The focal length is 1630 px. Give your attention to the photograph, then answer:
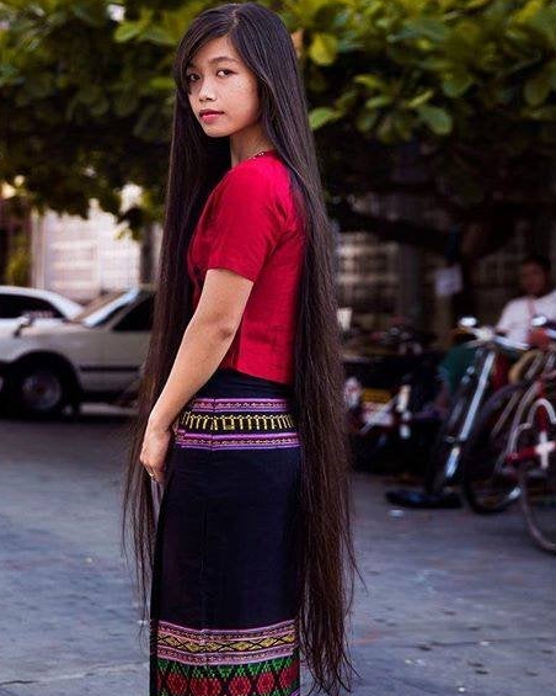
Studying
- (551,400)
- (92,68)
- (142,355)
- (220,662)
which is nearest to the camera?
(220,662)

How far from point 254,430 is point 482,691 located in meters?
2.53

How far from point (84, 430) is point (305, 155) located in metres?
12.9

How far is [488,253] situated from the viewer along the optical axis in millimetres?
14025

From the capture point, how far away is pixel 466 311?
1455 centimetres

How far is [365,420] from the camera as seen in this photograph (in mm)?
12830

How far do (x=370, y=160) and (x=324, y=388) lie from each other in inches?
352

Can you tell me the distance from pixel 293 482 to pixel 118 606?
3.49 meters

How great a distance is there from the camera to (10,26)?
1188cm

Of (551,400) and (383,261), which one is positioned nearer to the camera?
(551,400)

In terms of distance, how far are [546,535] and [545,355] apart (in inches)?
64.6

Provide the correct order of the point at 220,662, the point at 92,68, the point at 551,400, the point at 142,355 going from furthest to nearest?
the point at 142,355, the point at 92,68, the point at 551,400, the point at 220,662

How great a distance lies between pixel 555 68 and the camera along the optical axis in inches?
388

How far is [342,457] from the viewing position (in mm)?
3554

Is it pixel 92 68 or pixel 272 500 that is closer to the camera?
pixel 272 500

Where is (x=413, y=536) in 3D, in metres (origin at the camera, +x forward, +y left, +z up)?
(9.40, -0.78, -1.08)

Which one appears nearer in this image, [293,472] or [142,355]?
[293,472]

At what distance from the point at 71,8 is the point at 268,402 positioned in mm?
8262

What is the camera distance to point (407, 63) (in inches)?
405

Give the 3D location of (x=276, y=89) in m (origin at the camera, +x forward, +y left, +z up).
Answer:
(3.44, 0.00, 0.55)

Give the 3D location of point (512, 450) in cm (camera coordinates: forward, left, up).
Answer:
(921, -131, -57)

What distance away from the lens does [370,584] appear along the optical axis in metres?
7.65

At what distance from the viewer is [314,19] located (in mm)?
10427
